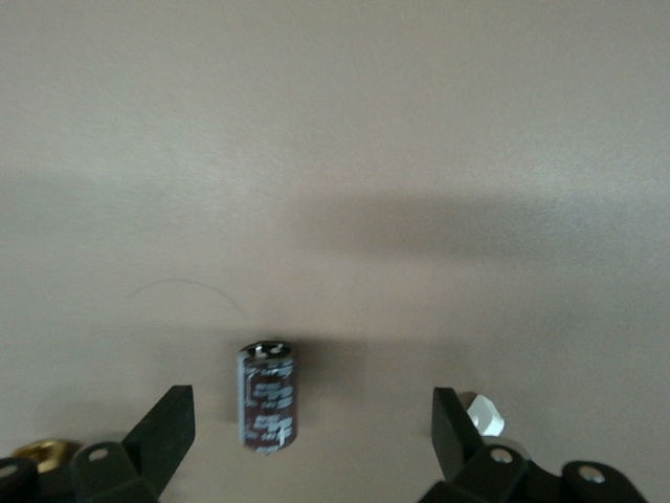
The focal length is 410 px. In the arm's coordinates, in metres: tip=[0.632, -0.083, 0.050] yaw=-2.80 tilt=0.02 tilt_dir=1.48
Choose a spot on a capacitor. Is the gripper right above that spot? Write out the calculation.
Capacitor: at (266, 362)
Spot straight below the gripper: (320, 360)
Error right in the picture ≈ -0.023 m
Error up in the picture ≈ 0.009 m
Picture right, in the arm's axes = (cos(yaw), sin(yaw)) = (cos(-2.80), sin(-2.80)) = (-0.942, -0.335)
Picture up, in the arm's axes = (-sin(yaw), cos(yaw)) = (0.335, -0.942)
Move = error right * picture right + error up * picture up = -0.023 * (-0.942, -0.335) + 0.009 * (0.335, -0.942) = (0.025, -0.001) m
Goal = tip + move = (0.632, -0.083) + (0.025, -0.001) = (0.657, -0.084) m
Length of the move = sqrt(0.025^2 + (-0.001)^2) = 0.025 m
Lined up (within 0.02 m)? 0.025 >= 0.02, so no
